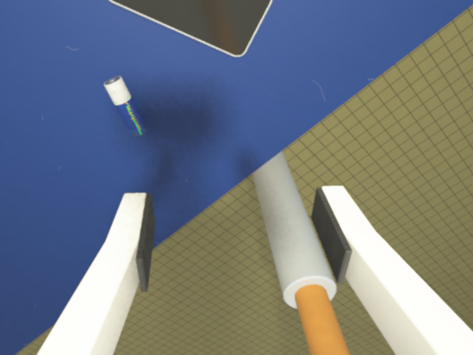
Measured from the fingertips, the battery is 316 mm away.
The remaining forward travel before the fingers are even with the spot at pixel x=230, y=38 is 299 mm.
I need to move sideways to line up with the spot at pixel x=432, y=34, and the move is 251 mm right.
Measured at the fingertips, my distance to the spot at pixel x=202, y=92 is 322 mm.
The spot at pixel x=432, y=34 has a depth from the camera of 403 mm.
